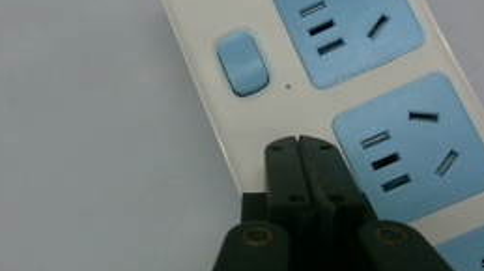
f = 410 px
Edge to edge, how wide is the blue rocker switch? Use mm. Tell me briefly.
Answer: The blue rocker switch: about 11 millimetres.
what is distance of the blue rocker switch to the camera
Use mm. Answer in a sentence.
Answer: That's 118 millimetres.
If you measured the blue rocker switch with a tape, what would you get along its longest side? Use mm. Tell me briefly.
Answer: About 18 millimetres, I think.
